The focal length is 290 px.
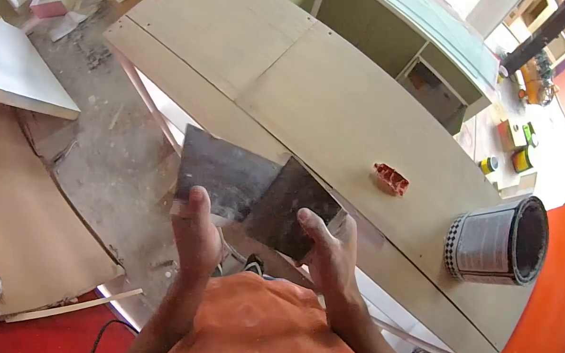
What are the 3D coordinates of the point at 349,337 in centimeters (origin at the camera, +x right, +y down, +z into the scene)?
(10.6, 22.8, 36.3)

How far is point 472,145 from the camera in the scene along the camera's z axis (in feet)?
8.878

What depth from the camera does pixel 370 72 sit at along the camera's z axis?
0.595 meters

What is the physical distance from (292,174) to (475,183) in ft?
1.747

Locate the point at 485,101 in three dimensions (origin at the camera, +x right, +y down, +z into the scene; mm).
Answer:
(1527, -460, 1704)

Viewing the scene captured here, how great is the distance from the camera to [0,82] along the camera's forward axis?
1.088 m

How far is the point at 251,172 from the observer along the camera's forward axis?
0.334 m

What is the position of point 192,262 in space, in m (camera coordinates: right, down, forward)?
(-0.103, 0.106, 0.329)

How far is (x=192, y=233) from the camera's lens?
0.312m

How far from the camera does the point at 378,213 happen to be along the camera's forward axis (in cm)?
55.0

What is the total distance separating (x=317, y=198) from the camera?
0.354 meters

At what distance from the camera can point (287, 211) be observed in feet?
1.159

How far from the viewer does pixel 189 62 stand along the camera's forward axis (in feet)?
1.769
